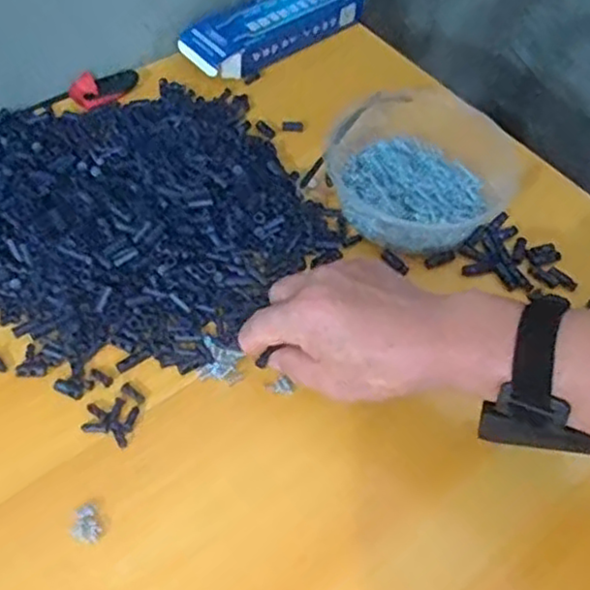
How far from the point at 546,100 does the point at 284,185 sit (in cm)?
61.2

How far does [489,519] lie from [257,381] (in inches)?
6.49

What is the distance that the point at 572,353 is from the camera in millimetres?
346

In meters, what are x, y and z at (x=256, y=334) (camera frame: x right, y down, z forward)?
(-0.024, 0.024, 0.429)

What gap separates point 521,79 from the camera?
1.00 meters

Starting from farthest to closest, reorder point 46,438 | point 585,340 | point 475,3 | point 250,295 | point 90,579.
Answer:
point 475,3 > point 250,295 > point 46,438 > point 90,579 > point 585,340

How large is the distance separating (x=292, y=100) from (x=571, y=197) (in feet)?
0.81

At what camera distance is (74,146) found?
21.44 inches

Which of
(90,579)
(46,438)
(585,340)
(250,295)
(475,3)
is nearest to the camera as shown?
(585,340)

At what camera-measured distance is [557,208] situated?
0.55m

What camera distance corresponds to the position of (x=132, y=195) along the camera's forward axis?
19.44 inches

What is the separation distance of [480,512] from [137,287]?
0.855ft

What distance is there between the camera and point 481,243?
1.747ft

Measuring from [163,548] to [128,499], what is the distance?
3.6 cm

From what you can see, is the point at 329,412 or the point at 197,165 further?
the point at 197,165

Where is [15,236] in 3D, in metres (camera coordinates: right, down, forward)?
(-0.192, -0.040, 0.480)

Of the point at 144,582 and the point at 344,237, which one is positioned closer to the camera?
the point at 144,582

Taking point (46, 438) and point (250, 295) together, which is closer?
point (46, 438)

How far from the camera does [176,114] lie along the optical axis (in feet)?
1.87

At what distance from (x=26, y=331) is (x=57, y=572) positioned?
0.519 feet

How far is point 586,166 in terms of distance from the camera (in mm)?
1015

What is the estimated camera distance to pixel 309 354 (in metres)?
0.41

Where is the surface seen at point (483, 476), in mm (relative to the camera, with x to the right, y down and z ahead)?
(117, 112, 437)
